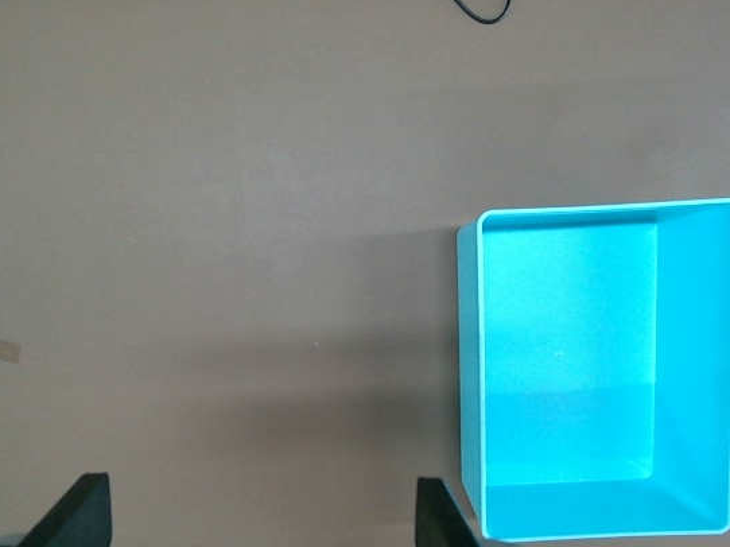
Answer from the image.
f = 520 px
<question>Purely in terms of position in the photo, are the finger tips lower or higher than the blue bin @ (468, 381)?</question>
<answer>lower</answer>
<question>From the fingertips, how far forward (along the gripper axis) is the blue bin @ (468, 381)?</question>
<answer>approximately 37.6 centimetres</answer>
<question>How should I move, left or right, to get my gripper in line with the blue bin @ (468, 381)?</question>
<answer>right</answer>
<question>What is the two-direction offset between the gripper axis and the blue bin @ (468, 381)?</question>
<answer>18.9 centimetres to the right / 6.9 centimetres down</answer>
